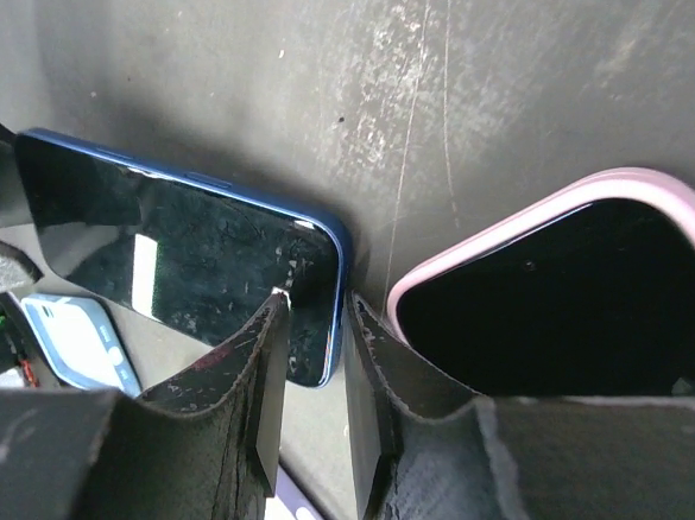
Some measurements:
The left/right displacement of the pink case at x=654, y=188 relative to the tool tip is six centimetres right.
The range from the camera to the phone at x=189, y=249 is seventeen centimetres.
Horizontally, the phone at x=189, y=249 is offset from the gripper to the left.
The camera's distance to the pink case comes out to eight centimetres.
